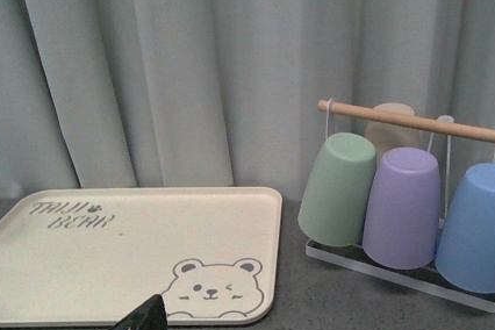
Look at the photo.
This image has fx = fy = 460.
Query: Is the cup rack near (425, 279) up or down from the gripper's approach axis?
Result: It's down in the gripper's frame.
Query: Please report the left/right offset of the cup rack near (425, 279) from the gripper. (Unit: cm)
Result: 12.0 centimeters right, more or less.
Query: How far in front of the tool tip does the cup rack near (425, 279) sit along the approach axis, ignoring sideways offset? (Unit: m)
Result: 0.322 meters more.
